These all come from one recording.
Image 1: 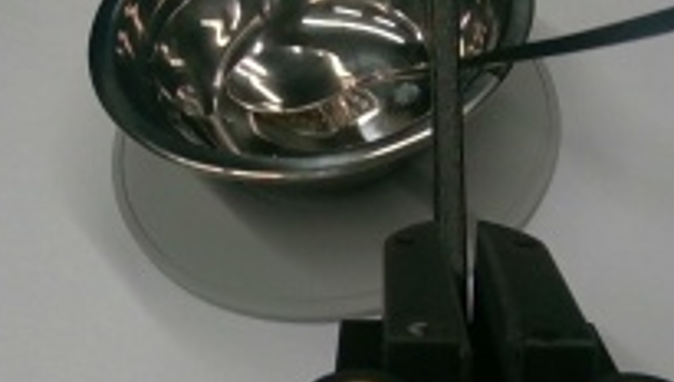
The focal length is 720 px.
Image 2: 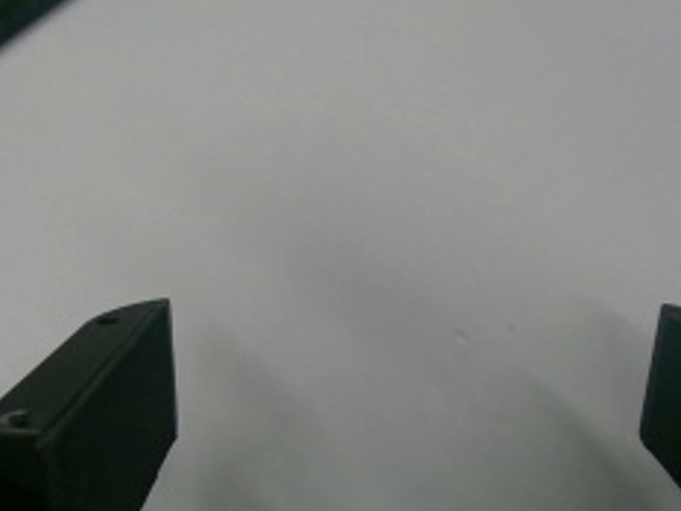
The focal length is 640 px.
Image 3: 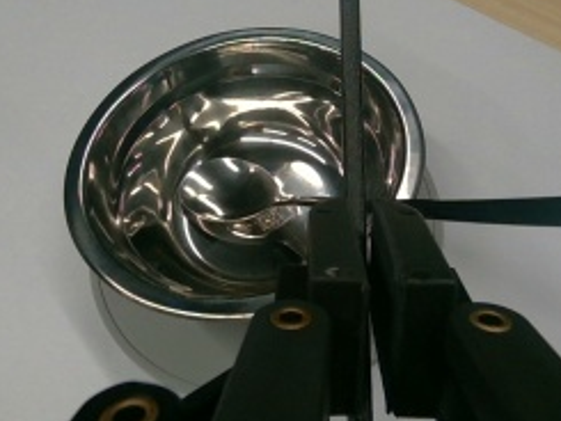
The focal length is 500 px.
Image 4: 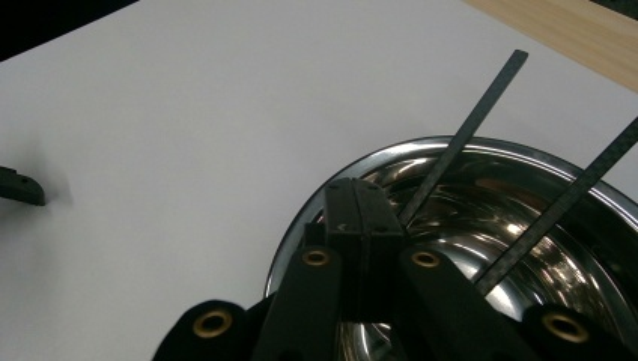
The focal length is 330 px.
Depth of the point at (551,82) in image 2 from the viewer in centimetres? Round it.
15

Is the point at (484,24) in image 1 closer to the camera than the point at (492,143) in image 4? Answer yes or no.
no

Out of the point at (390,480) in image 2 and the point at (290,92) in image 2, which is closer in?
point at (390,480) in image 2

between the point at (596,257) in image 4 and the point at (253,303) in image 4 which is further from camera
point at (253,303) in image 4

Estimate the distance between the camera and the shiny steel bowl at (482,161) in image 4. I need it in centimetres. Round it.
13

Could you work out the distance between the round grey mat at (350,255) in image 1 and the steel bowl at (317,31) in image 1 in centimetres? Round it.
9

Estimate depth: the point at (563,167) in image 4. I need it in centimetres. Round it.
12

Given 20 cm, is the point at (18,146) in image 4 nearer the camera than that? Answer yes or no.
no

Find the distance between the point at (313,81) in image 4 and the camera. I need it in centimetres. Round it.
23

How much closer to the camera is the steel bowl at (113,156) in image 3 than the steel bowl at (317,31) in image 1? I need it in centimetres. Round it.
6

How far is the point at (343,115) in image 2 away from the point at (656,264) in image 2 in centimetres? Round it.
8

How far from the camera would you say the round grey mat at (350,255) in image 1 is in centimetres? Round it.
23

